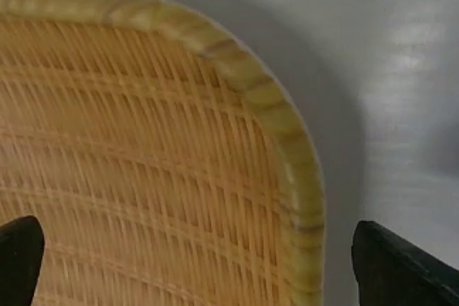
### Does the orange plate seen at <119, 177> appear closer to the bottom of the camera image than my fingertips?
no

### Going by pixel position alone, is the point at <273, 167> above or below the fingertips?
above

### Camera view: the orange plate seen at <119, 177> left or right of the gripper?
left

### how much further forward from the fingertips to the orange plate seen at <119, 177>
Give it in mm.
about 58 millimeters

